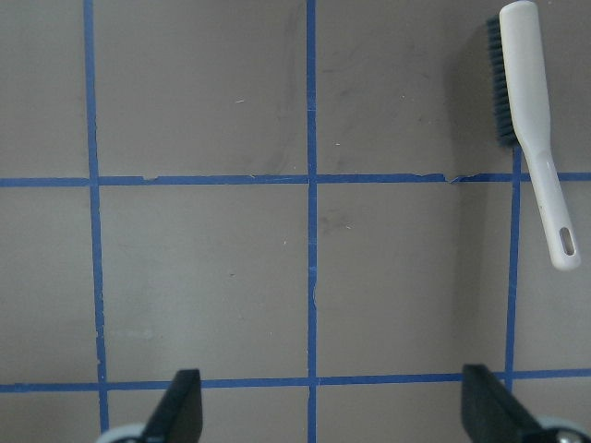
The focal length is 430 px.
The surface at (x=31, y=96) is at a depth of 46.6 centimetres.
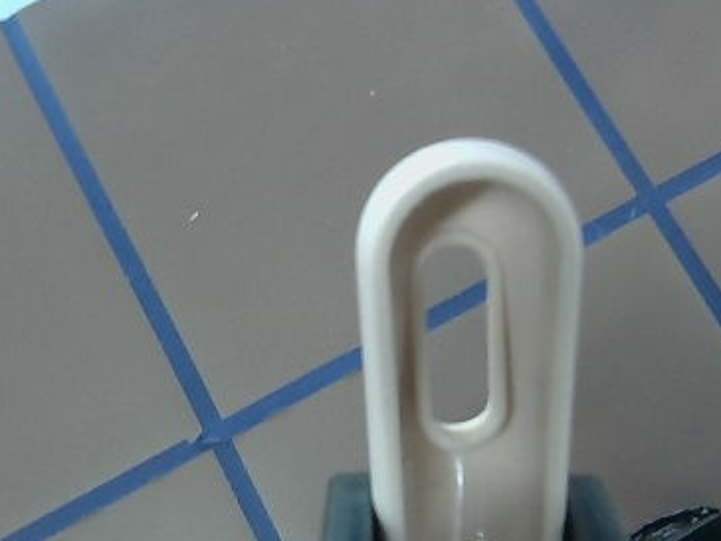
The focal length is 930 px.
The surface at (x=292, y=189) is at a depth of 45.6 centimetres.
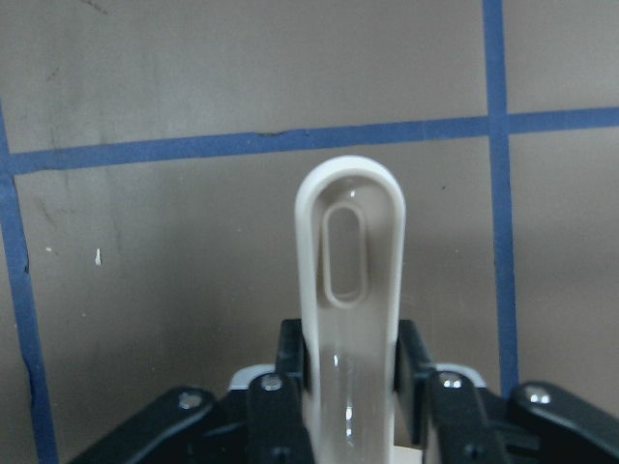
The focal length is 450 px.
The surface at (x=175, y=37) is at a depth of 21.1 centimetres.
